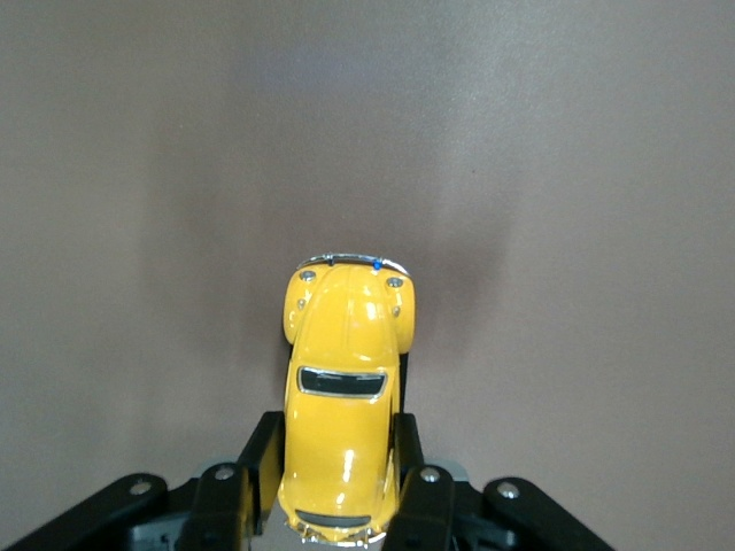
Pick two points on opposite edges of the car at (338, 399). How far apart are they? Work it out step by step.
Real size ~ 4.0 cm
Edges: (284, 398), (402, 401)
Size in the image = sqrt((402 - 284)**2 + (401 - 398)**2) = 118 px
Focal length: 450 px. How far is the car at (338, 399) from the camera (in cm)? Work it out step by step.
Distance = focal length * real size / size in the image = 450 * 4.0 / 118 = 15.3 cm
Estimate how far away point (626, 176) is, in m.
0.166
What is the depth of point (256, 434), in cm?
14.1
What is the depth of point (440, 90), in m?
0.163
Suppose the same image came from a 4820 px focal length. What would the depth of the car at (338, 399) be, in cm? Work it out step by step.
Distance = focal length * real size / size in the image = 4820 * 4.0 / 118 = 163.4 cm
